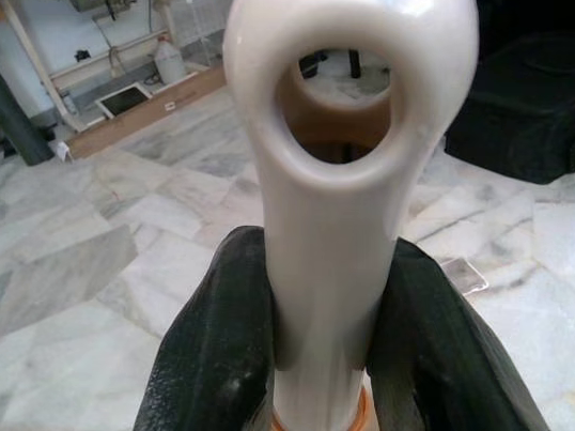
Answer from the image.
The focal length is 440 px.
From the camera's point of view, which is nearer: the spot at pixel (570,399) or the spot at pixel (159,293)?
Should be the spot at pixel (570,399).
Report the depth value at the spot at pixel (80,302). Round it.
Around 122 centimetres.
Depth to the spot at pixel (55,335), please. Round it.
Looks like 115 centimetres.
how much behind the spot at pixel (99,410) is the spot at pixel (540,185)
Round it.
Roughly 28 centimetres farther from the camera.
